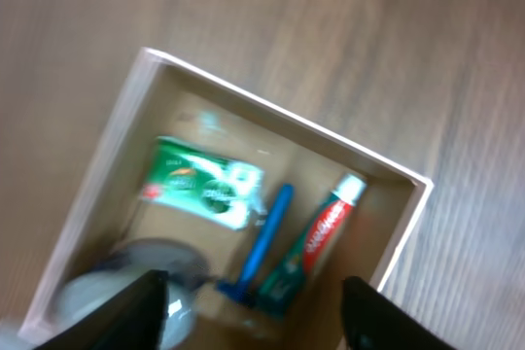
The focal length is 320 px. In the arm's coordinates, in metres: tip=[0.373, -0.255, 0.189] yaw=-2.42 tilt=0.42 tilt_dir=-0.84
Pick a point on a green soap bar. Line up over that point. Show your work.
Green soap bar: pixel (200, 183)
Going straight down, the gripper lands at: (252, 209)
Error right in the picture ≈ -0.042 m
Error up in the picture ≈ 0.022 m
Picture right, in the arm's axes = (cos(yaw), sin(yaw)) = (cos(-2.42), sin(-2.42)) = (-0.751, -0.661)
Picture up, in the arm's axes = (-sin(yaw), cos(yaw)) = (0.661, -0.751)
Move = error right × picture right + error up × picture up = -0.042 × (-0.751, -0.661) + 0.022 × (0.661, -0.751) = (0.046, 0.011) m
Goal = tip + move = (0.373, -0.255) + (0.046, 0.011) = (0.419, -0.244) m
Distance to move = √(0.046² + 0.011²) = 0.047 m
Lined up before the move (within 0.02 m)? 0.047 ≥ 0.02, so no
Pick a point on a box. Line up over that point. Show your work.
Box: pixel (253, 131)
Going straight down, the gripper lands at: (252, 209)
Error right in the picture ≈ 0.001 m
Error up in the picture ≈ 0.067 m
Picture right, in the arm's axes = (cos(yaw), sin(yaw)) = (cos(-2.42), sin(-2.42)) = (-0.751, -0.661)
Picture up, in the arm's axes = (-sin(yaw), cos(yaw)) = (0.661, -0.751)
Move = error right × picture right + error up × picture up = 0.001 × (-0.751, -0.661) + 0.067 × (0.661, -0.751) = (0.044, -0.051) m
Goal = tip + move = (0.373, -0.255) + (0.044, -0.051) = (0.417, -0.306) m
Distance to move = √(0.044² + (-0.051)²) = 0.067 m
Lined up before the move (within 0.02 m)? 0.067 ≥ 0.02, so no
